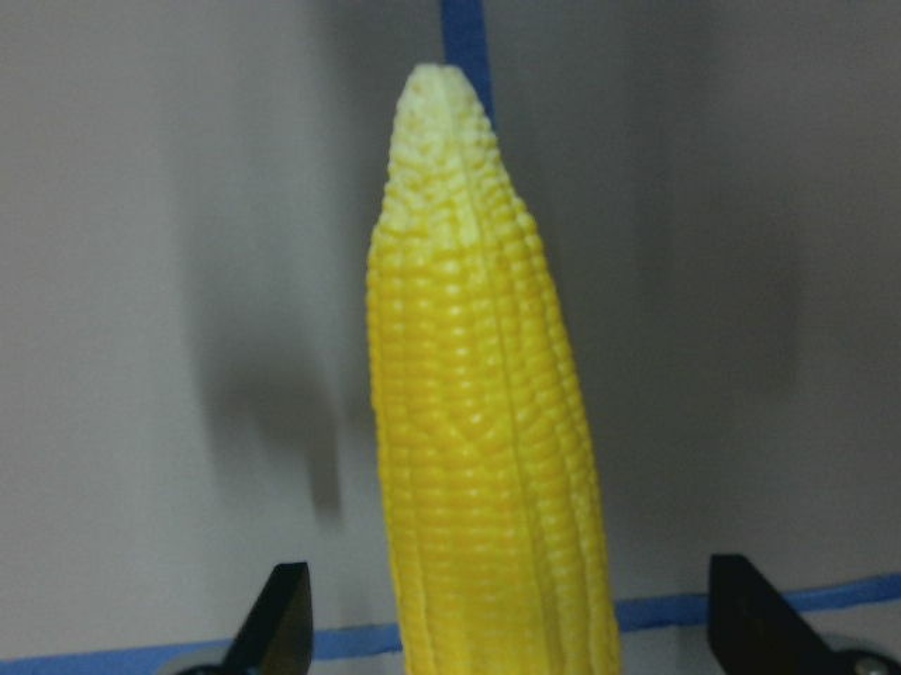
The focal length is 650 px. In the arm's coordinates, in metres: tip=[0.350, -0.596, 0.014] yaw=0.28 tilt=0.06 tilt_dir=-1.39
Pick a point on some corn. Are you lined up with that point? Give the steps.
Corn: pixel (486, 457)
Going straight down, the gripper lands at: (504, 573)
Offset right in the picture ≈ -0.004 m
Offset up in the picture ≈ 0.040 m
Picture right, in the arm's axes = (cos(yaw), sin(yaw)) = (cos(0.28), sin(0.28)) = (0.961, 0.276)
Picture up, in the arm's axes = (-sin(yaw), cos(yaw)) = (-0.276, 0.961)
Move = offset right × picture right + offset up × picture up = -0.004 × (0.961, 0.276) + 0.040 × (-0.276, 0.961) = (-0.015, 0.037) m
Goal = tip + move = (0.350, -0.596) + (-0.015, 0.037) = (0.335, -0.559) m
Length of the move = √((-0.015)² + 0.037²) = 0.040 m
Lined up (within 0.02 m)? 0.040 ≥ 0.02, so no
